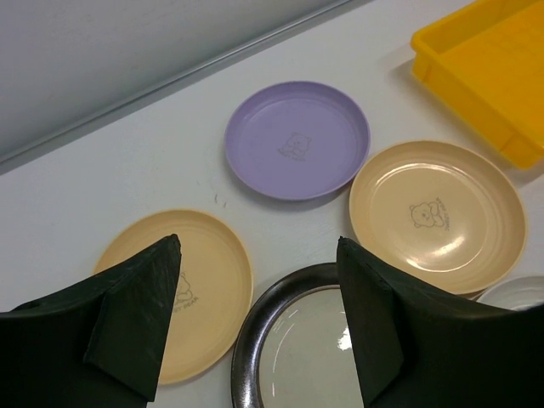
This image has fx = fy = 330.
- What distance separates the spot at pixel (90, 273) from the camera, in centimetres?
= 42.3
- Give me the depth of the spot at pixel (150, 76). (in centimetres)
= 57.2
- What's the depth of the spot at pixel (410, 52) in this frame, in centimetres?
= 53.6
